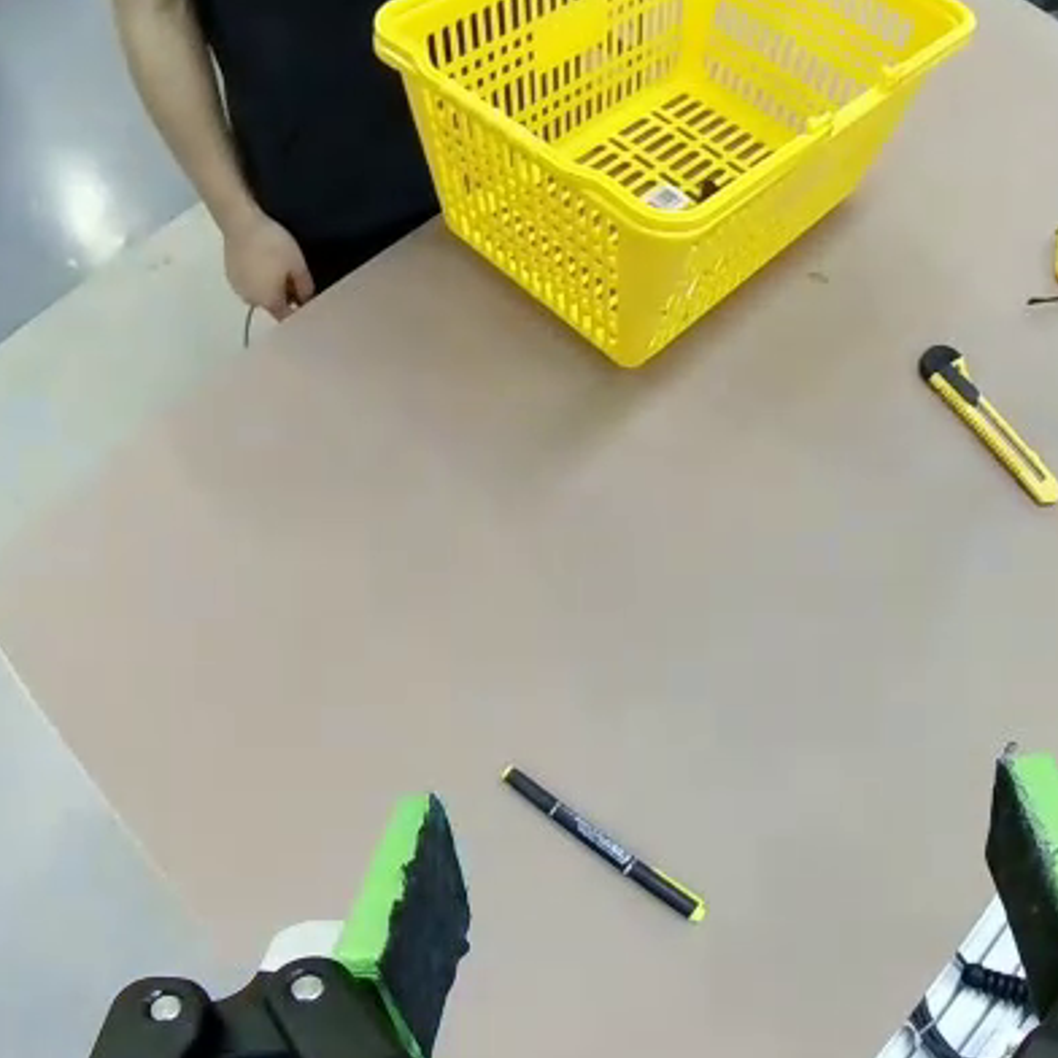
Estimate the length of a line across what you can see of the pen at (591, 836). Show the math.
Real span ≈ 13.3 cm
Opposite edges: (506, 775), (703, 916)
Span in the image = √((703 - 506)² + (916 - 775)²) = 242 px
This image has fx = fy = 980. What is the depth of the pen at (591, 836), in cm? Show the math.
Distance = focal length × real span / span in the image = 980 × 13.3 / 242 = 53.9 cm
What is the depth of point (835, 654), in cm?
58.5
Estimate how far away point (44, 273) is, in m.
1.729
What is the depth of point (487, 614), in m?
0.567
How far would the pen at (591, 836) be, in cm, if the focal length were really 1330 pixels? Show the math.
Distance = focal length × real span / span in the image = 1330 × 13.3 / 242 = 73.1 cm
